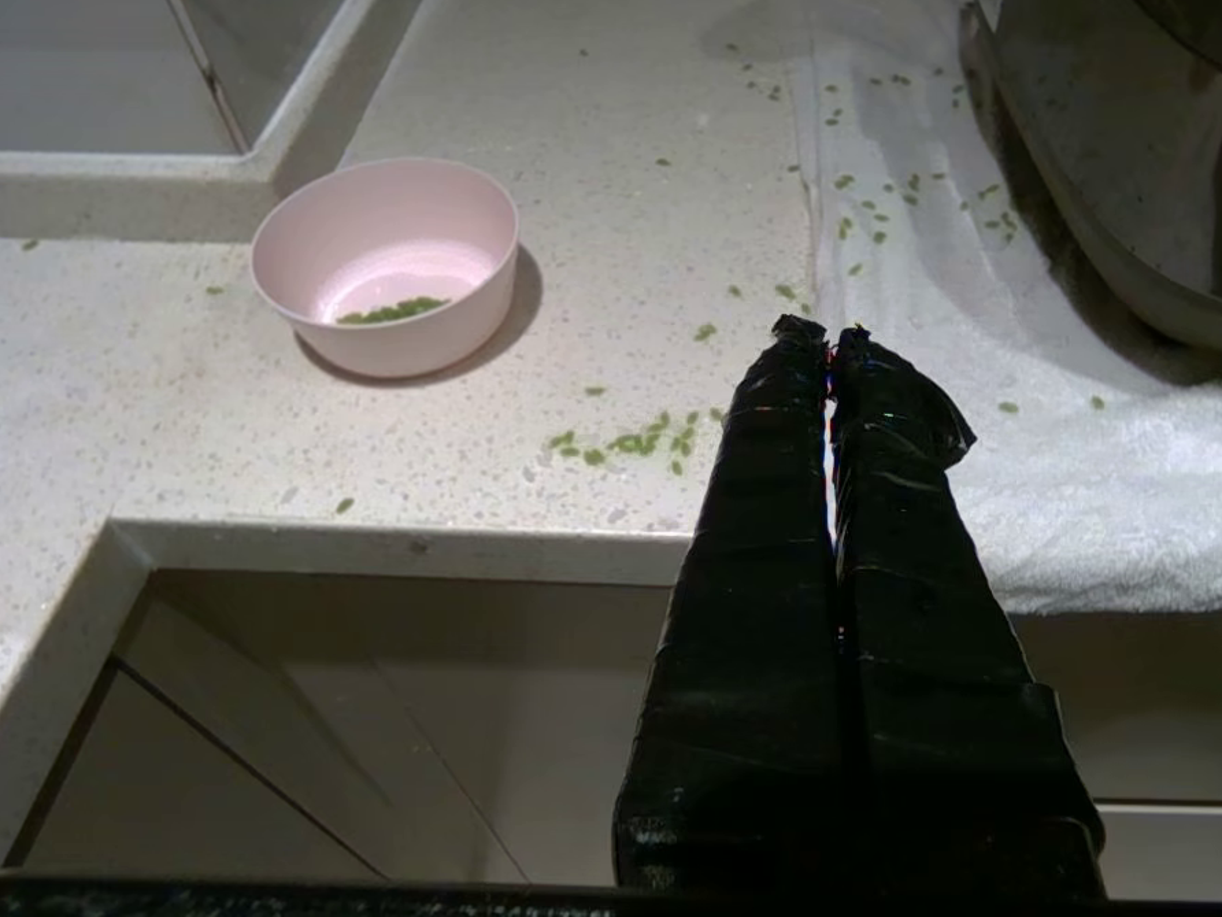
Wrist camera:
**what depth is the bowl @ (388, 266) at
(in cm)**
45.1 cm

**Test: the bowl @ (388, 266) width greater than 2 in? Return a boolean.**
True

